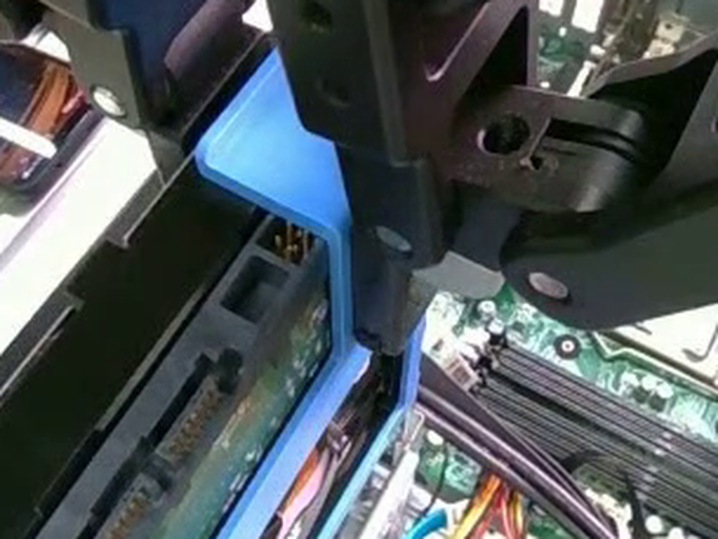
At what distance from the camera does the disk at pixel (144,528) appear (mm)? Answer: 120
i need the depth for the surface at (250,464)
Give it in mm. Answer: 145
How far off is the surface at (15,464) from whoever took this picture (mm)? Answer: 120
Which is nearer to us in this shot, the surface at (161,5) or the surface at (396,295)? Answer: surface at (161,5)
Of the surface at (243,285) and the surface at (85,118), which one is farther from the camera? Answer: surface at (85,118)
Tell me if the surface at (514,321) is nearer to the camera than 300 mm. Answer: Nope.
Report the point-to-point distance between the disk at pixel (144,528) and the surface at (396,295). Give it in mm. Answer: 47
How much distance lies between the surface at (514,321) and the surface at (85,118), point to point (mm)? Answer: 238
